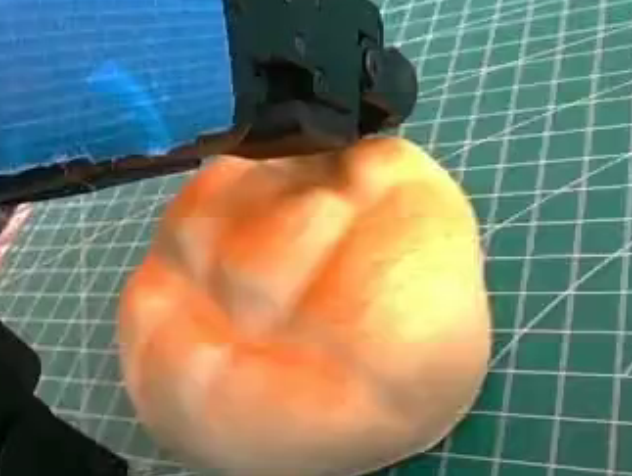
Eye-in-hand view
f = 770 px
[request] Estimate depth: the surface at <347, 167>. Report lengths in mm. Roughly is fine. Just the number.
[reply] 145
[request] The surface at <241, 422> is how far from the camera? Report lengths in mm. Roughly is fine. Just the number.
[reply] 132
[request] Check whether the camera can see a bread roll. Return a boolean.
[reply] true
